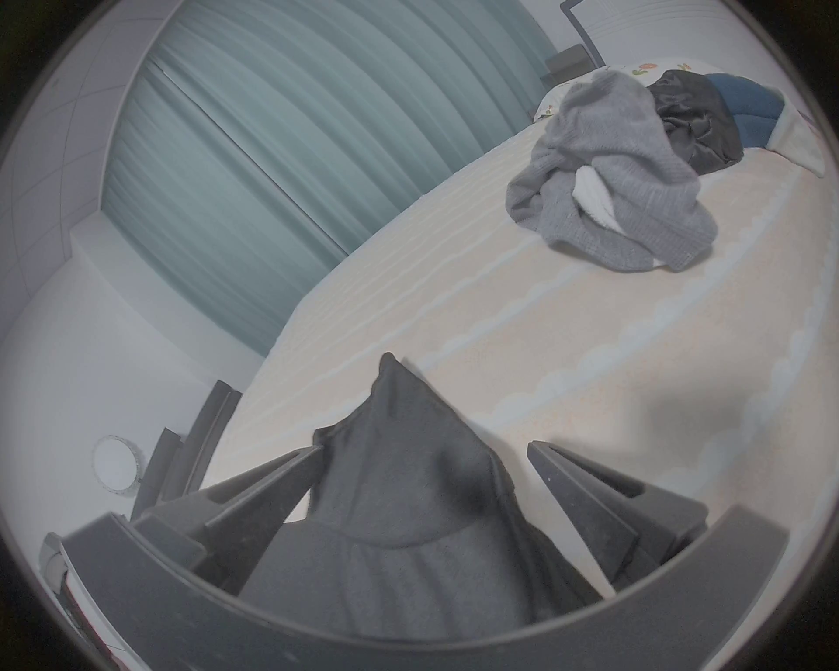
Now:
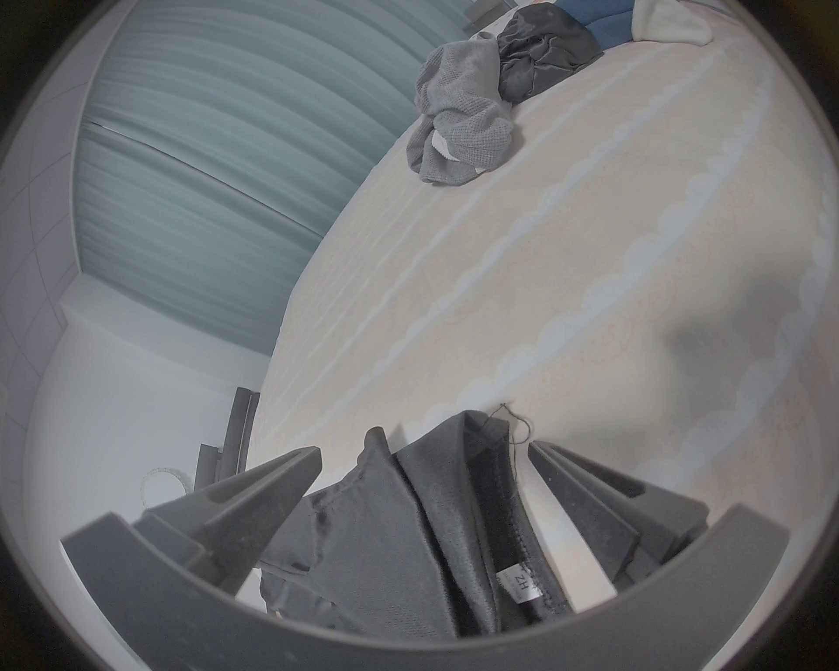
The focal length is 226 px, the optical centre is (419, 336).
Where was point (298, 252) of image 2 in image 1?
[314, 262]
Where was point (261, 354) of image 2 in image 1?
[253, 350]
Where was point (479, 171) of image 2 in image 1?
[656, 263]
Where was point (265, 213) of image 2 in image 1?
[295, 212]
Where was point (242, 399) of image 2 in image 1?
[219, 393]
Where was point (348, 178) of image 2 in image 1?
[390, 200]
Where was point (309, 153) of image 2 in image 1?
[357, 162]
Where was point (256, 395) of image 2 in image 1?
[235, 392]
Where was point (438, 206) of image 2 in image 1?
[578, 293]
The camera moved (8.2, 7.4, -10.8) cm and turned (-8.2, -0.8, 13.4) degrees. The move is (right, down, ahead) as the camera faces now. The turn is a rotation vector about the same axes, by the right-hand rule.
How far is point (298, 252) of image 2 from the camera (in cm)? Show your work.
Match in image 1: (314, 262)
Lens distortion: too large to triangulate
Estimated depth ≈ 146.0 cm
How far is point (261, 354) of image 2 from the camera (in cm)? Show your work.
Match in image 1: (253, 350)
Lens distortion: too large to triangulate
Estimated depth ≈ 238.7 cm
